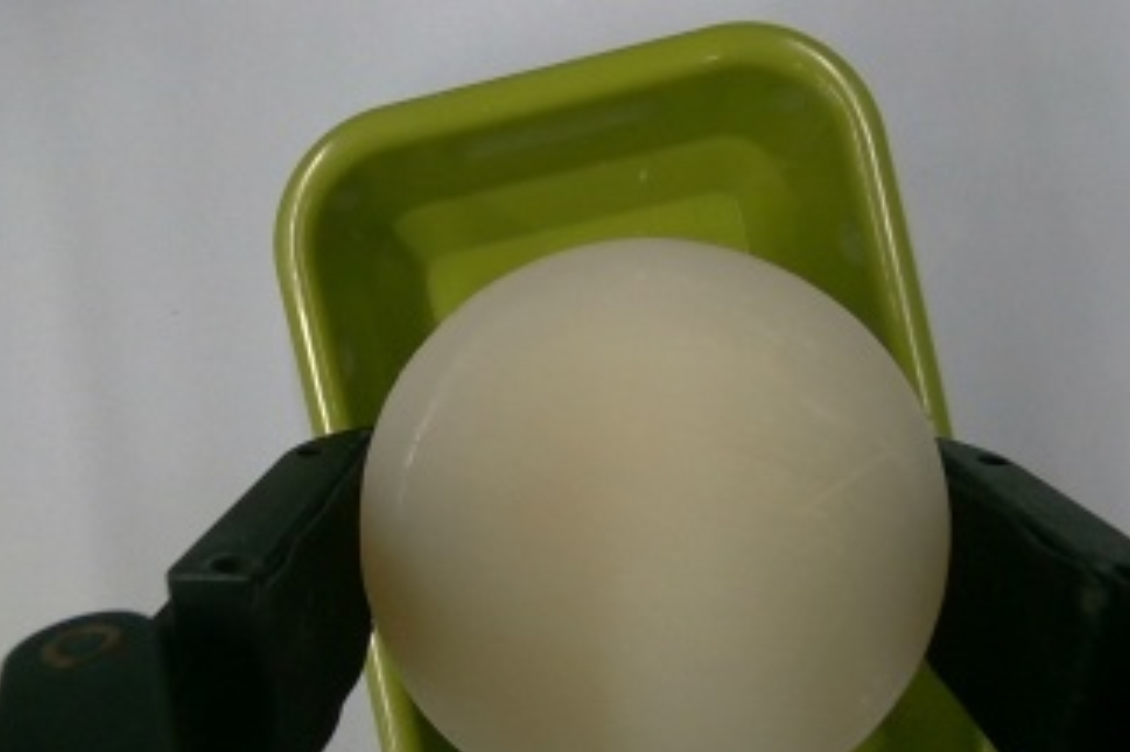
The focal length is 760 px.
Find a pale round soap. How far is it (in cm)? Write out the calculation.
Position in the image: (659, 508)
Endpoints: (362, 529), (946, 529)
Size in the image = 946 - 362 = 584 px
True size ≈ 6.1 cm
Distance from the camera = focal length × true size / size in the image = 760 × 6.1 / 584 = 7.9 cm
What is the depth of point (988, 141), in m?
0.145
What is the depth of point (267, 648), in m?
0.065
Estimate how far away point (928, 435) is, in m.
0.080
